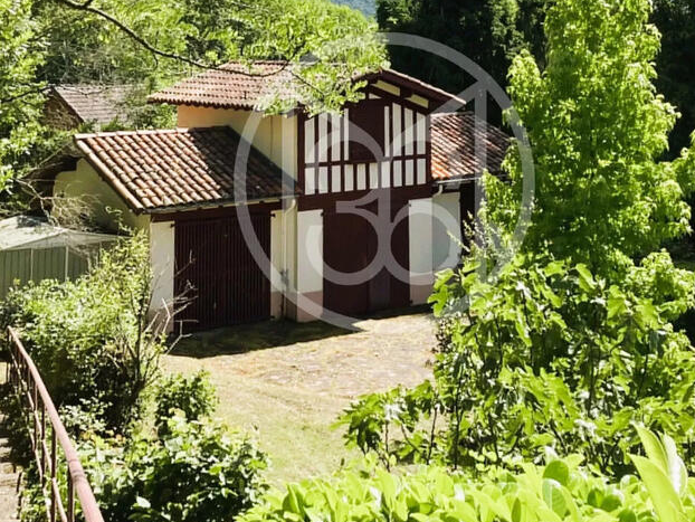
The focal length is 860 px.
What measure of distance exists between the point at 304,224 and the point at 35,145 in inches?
255

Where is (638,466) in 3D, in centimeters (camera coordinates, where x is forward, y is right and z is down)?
(160, 54, 38)

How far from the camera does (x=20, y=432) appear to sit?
26.6 feet

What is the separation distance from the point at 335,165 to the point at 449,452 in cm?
1529

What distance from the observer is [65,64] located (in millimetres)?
29529

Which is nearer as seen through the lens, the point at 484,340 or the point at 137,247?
the point at 484,340

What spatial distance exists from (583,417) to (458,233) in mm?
17743

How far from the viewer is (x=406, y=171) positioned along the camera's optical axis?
20.5m

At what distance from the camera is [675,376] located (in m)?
4.92

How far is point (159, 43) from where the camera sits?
668 centimetres

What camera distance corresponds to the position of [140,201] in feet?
56.4

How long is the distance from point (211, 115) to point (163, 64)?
44.6ft

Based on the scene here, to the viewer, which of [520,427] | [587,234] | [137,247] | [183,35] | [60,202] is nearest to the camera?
[520,427]

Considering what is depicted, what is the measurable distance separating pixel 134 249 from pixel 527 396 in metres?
10.9

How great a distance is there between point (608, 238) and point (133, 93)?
18500 millimetres

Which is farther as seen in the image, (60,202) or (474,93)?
(474,93)

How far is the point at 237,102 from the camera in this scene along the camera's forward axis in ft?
64.8

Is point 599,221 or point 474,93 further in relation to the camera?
point 474,93

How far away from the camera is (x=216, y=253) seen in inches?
741

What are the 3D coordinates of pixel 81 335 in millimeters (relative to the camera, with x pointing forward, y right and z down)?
(10289, -3099, 849)

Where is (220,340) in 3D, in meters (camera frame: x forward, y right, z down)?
(18.02, -2.59, 1.59)

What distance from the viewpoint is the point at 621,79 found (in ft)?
38.3

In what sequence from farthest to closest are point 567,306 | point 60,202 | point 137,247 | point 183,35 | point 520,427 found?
point 60,202
point 137,247
point 183,35
point 567,306
point 520,427
